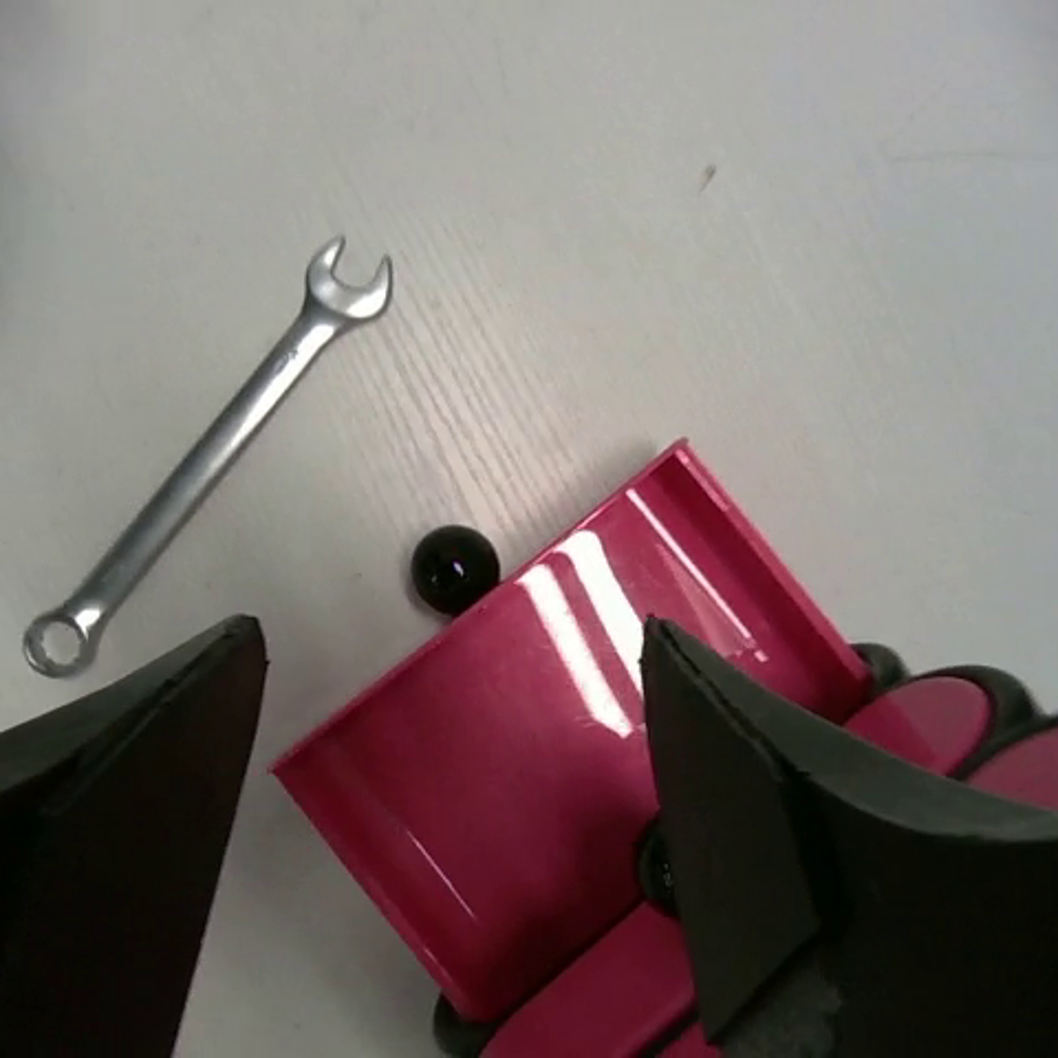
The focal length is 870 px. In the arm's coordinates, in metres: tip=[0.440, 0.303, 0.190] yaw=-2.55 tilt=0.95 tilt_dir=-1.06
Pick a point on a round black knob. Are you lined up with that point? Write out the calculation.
Round black knob: at (455, 567)
Going straight down, the gripper lands at: (421, 615)
Offset right in the image ~ 0.010 m
Offset up in the image ~ 0.017 m
Image right, in the arm's axes = (cos(yaw), sin(yaw)) = (cos(-2.55), sin(-2.55)) = (-0.830, -0.558)
Image up, in the arm's axes = (-sin(yaw), cos(yaw)) = (0.558, -0.830)
Move = offset right * image right + offset up * image up = 0.010 * (-0.830, -0.558) + 0.017 * (0.558, -0.830) = (0.001, -0.020) m
Goal = tip + move = (0.440, 0.303) + (0.001, -0.020) = (0.441, 0.283) m
Distance to move = sqrt(0.001**2 + (-0.020)**2) = 0.02002 m
Lined up (within 0.02 m)? 0.02002 >= 0.02, so no
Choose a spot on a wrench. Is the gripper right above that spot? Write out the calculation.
Wrench: at (62, 638)
Going straight down, the gripper lands at: (421, 615)
Offset right in the image ~ -0.127 m
Offset up in the image ~ -0.008 m
Image right, in the arm's axes = (cos(yaw), sin(yaw)) = (cos(-2.55), sin(-2.55)) = (-0.830, -0.558)
Image up, in the arm's axes = (-sin(yaw), cos(yaw)) = (0.558, -0.830)
Move = offset right * image right + offset up * image up = -0.127 * (-0.830, -0.558) + (-0.008) * (0.558, -0.830) = (0.101, 0.078) m
Goal = tip + move = (0.440, 0.303) + (0.101, 0.078) = (0.541, 0.381) m
Distance to move = sqrt(0.101**2 + 0.078**2) = 0.128 m
Lined up (within 0.02 m)? 0.128 >= 0.02, so no
